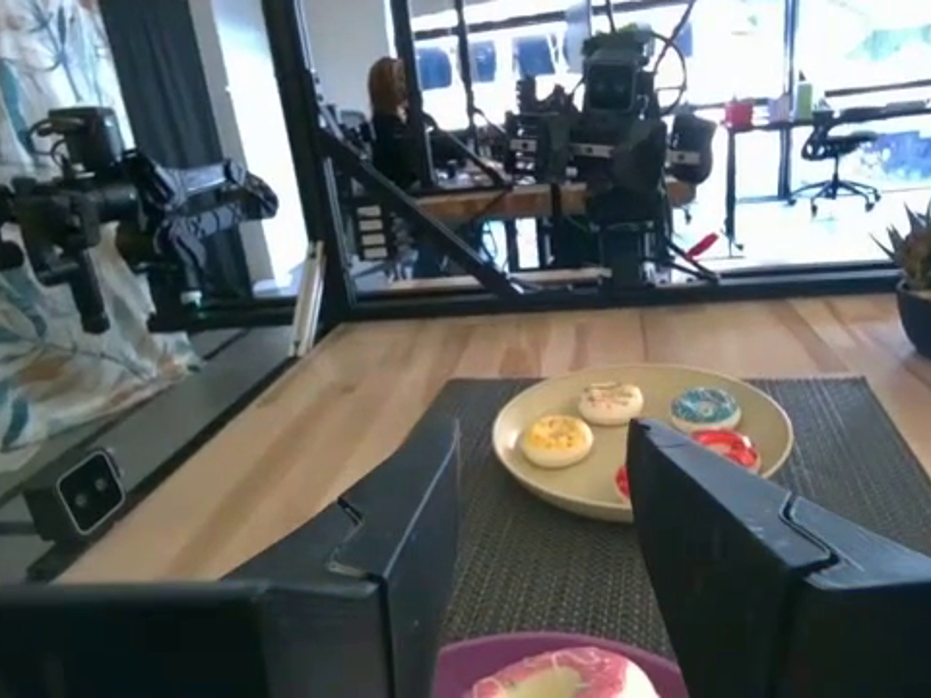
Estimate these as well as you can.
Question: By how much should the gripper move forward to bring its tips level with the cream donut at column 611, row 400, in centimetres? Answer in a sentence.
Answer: Along the tool axis, the cream donut at column 611, row 400 sits beyond the tool tip by 34.2 cm.

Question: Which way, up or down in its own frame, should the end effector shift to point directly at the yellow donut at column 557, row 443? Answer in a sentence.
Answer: To aim directly at the yellow donut at column 557, row 443, the end effector must shift, in its own frame, down.

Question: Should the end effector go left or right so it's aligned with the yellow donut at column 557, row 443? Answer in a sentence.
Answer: For alignment with the yellow donut at column 557, row 443, the direction of travel is right.

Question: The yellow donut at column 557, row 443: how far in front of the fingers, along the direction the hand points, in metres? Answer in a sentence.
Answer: Along the tool axis, the yellow donut at column 557, row 443 sits beyond the tool tip by 0.291 m.

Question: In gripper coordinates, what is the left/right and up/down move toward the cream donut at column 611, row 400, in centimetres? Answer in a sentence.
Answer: Aligning the claw with the cream donut at column 611, row 400 in gripper coordinates takes 7.8 cm right and 14.9 cm down.

